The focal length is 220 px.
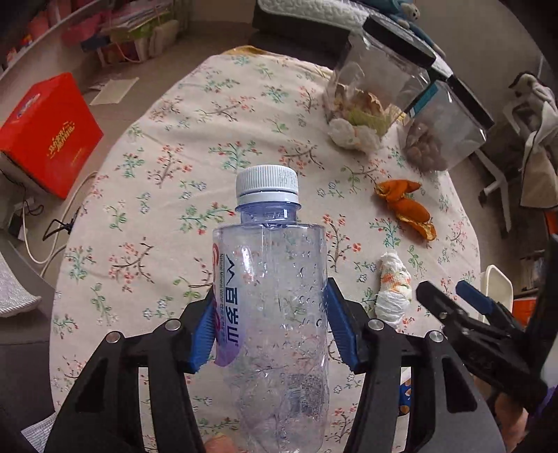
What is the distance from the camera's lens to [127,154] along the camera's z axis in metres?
0.204

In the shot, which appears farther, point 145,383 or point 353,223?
point 353,223

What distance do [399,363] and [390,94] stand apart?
0.879ft

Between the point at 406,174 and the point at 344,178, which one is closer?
the point at 344,178

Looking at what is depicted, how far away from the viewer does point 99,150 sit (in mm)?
470

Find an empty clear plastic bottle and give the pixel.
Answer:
(275,313)

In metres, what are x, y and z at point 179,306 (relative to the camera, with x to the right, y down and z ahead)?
(-0.085, 0.068, 0.171)

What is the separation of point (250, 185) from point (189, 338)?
0.237 feet

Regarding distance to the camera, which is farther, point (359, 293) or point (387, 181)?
point (387, 181)

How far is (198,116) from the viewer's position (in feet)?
0.767

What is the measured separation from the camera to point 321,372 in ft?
0.294

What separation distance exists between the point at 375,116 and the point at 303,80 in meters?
0.133

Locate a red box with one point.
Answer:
(48, 132)

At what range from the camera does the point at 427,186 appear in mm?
267

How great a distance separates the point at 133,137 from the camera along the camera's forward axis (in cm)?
21.3

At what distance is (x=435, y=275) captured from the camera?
23.0 cm

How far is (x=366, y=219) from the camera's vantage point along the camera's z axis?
0.761 ft

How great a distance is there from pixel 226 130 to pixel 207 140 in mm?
26

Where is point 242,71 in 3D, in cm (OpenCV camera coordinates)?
(-5.1, -25.1, 26.8)
